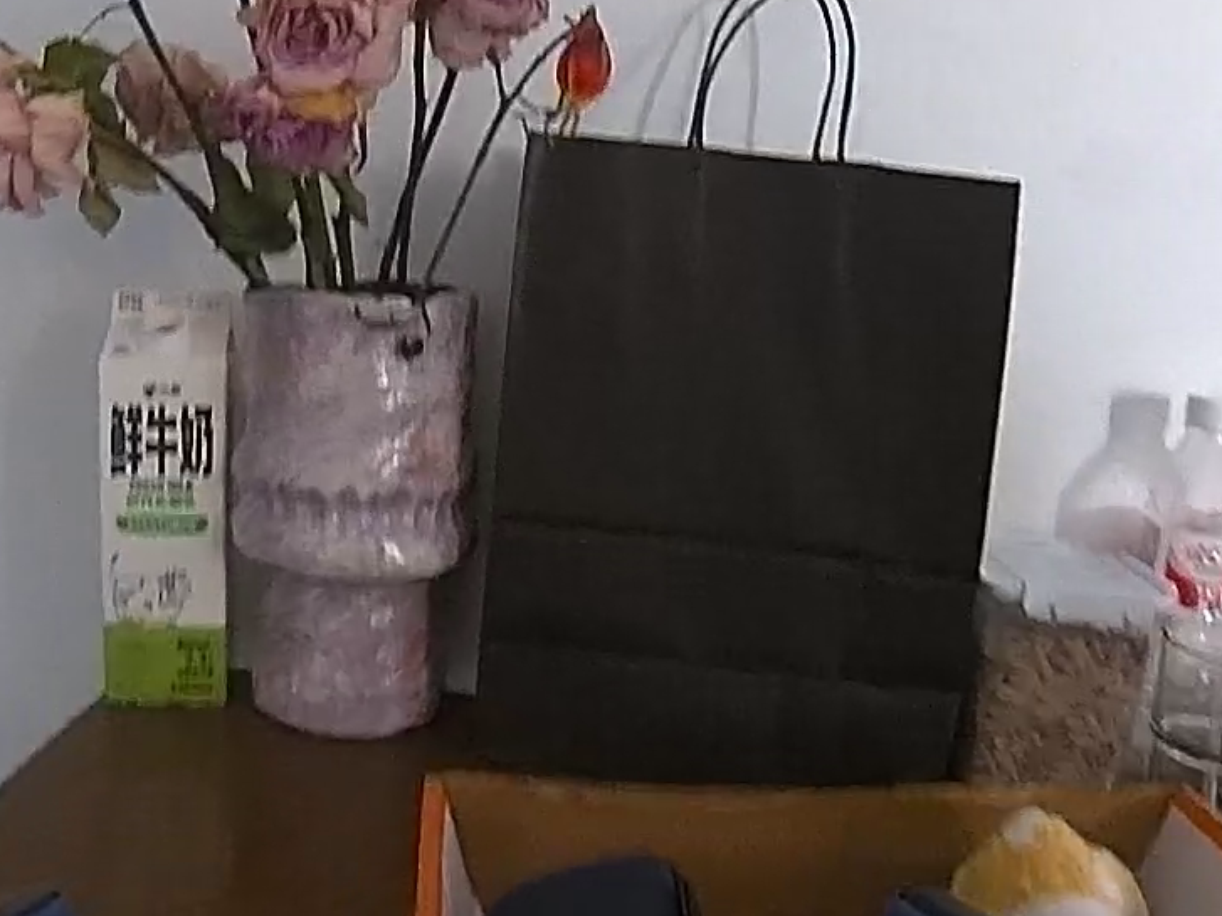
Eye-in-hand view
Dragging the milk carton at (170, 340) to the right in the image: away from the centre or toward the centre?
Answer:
toward the centre
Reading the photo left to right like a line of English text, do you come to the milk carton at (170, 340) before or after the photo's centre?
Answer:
before
